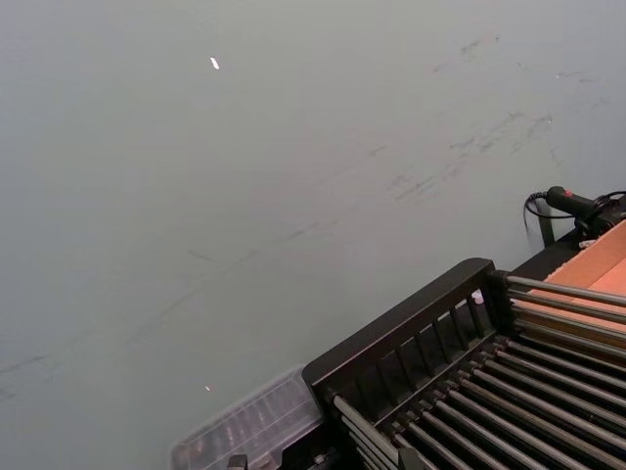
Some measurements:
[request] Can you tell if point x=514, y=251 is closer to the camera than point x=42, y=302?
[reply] No.
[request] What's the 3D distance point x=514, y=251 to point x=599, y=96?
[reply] 10.6 inches.
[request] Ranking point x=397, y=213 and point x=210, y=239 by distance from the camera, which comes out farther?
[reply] Point x=397, y=213.
